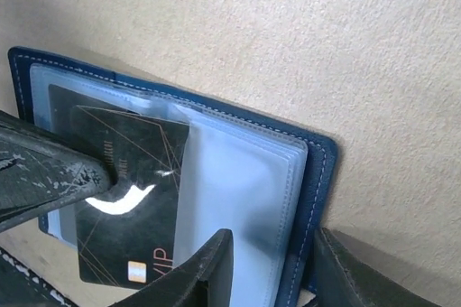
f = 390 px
Input: Would the tool's pointing direction hit within 1 centimetre of the wallet seen at (257, 166)? (yes/no)
Output: No.
Input: Would the tool's pointing direction hit within 4 centimetres of the black VIP card seen at (127, 217)? (yes/no)
Output: No.
